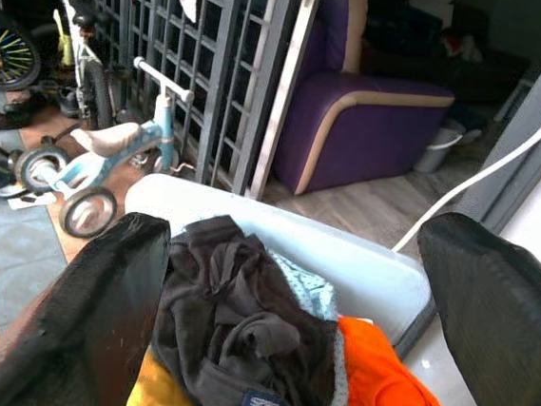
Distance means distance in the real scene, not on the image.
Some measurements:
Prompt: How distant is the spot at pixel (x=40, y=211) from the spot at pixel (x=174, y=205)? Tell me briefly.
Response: Approximately 99 centimeters.

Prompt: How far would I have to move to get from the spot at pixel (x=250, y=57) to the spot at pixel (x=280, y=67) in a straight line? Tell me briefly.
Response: About 10 centimeters.

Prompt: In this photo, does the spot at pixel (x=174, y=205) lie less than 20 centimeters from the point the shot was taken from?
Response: nope

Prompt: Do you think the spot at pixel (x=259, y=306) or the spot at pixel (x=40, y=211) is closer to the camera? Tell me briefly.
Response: The closer one is the spot at pixel (x=259, y=306).

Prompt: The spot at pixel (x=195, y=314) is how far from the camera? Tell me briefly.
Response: It's 32 centimeters away.

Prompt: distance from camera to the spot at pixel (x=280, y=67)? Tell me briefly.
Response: It's roughly 117 centimeters from the lens.

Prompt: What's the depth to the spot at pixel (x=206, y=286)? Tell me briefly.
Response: Roughly 35 centimeters.

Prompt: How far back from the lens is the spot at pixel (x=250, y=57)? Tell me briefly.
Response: That's 118 centimeters.

